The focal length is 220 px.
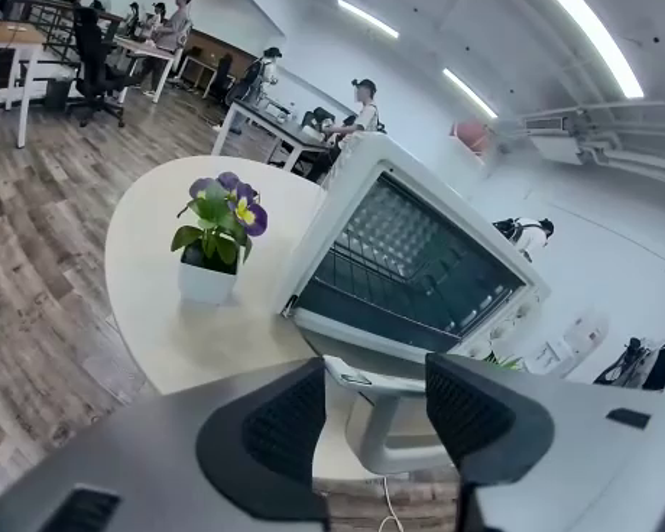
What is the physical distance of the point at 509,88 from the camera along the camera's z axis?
2.242m

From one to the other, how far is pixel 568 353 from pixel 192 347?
2405 mm

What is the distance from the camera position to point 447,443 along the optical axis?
7.0 centimetres

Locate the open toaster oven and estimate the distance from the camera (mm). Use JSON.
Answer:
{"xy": [412, 265], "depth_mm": 551}

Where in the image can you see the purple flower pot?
[211, 249]

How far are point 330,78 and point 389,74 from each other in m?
1.239

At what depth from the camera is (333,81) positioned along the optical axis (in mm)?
3702

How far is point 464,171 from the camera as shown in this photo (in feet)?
0.668

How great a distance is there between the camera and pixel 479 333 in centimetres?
33.6

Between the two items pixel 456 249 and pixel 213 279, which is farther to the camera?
pixel 456 249

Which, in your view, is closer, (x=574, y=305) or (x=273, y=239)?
(x=273, y=239)

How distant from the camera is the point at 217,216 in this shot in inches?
8.29

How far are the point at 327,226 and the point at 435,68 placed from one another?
516.3cm

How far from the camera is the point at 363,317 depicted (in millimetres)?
324

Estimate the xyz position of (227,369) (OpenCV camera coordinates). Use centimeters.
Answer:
(-11.8, 11.3, 22.7)

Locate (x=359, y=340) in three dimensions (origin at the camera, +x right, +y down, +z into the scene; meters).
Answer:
(0.039, 0.116, 0.330)

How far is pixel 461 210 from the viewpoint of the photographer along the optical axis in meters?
0.205

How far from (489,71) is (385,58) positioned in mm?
2129

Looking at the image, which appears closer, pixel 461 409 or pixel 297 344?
pixel 461 409
